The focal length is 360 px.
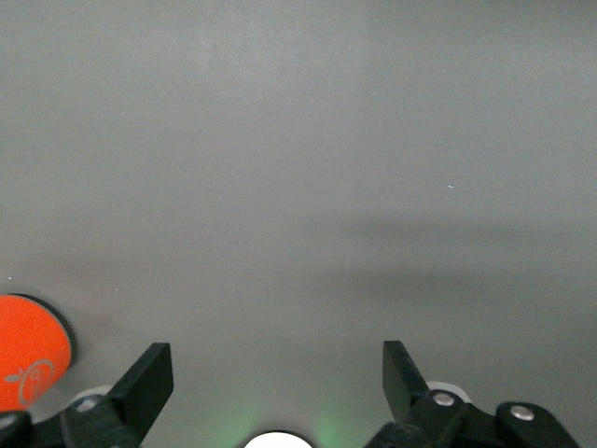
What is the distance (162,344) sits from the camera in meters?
0.148

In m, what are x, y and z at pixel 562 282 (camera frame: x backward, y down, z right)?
(-0.539, 0.082, 0.392)

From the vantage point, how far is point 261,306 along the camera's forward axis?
1.929ft

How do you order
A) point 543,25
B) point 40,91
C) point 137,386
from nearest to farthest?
point 137,386 < point 543,25 < point 40,91

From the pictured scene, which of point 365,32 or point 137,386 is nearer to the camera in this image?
point 137,386

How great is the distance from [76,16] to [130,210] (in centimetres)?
27.3

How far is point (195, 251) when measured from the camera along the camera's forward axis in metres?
0.570

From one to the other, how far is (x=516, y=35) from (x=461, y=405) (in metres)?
0.512

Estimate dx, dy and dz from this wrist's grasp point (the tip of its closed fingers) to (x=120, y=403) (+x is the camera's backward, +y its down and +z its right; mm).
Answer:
(51, -7, -47)

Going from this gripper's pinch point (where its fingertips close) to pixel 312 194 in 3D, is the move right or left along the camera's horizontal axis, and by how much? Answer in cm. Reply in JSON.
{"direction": "right", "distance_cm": 2.7}

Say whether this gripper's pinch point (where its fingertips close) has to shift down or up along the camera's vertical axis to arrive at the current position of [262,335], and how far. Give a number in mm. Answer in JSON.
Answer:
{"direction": "down", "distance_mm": 117}

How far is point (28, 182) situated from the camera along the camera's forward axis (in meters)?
0.559

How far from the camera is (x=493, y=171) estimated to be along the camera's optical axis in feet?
1.647

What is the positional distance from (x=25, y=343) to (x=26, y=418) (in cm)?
56.8

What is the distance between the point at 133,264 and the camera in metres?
0.584

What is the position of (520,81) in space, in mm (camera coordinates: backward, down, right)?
(-468, -191, 286)

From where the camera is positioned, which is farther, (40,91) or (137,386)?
(40,91)

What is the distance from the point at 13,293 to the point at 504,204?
0.806m

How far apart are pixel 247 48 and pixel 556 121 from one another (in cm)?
42.4

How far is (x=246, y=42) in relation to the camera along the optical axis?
0.480 m

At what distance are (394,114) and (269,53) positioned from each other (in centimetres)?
18.7

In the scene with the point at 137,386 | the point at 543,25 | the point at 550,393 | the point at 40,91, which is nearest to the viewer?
the point at 137,386

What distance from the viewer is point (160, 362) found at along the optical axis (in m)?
0.139

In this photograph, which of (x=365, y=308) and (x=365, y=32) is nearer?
(x=365, y=32)

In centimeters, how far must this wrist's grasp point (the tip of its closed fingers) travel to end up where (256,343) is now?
46.8

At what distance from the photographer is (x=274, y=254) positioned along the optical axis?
561 millimetres

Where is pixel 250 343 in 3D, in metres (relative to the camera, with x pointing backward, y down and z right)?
(-0.610, 0.196, -0.086)
